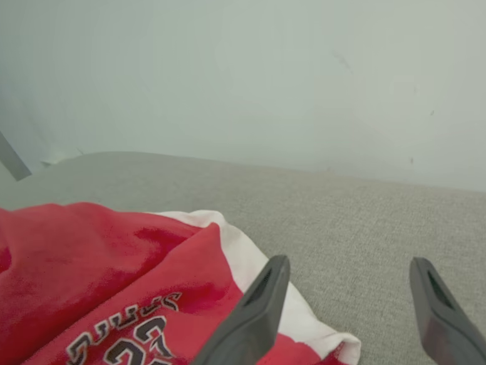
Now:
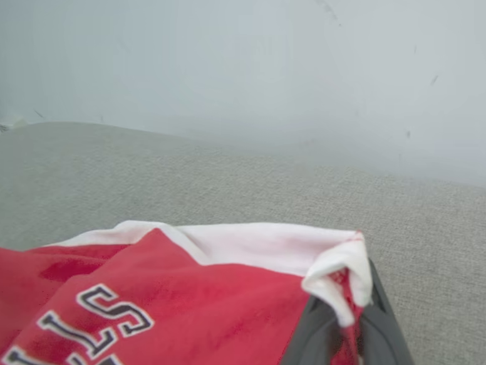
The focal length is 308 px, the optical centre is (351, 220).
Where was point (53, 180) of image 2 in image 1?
[126, 187]
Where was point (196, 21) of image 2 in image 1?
[234, 73]
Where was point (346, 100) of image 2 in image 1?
[357, 133]
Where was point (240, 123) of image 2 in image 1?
[265, 157]
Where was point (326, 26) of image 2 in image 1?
[341, 74]
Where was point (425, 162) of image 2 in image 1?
[428, 185]
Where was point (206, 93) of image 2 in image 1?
[237, 132]
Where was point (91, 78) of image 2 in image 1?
[136, 121]
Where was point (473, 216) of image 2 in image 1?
[465, 205]
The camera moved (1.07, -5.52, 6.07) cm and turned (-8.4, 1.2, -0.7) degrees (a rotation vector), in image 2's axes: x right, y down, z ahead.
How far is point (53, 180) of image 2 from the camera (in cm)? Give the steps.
Match in image 1: (126, 187)
Lens distortion: too large to triangulate
Depth by eye ~ 28.3 cm
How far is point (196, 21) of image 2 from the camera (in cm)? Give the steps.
Match in image 1: (234, 73)
Lens distortion: too large to triangulate
Depth by eye ~ 48.5 cm
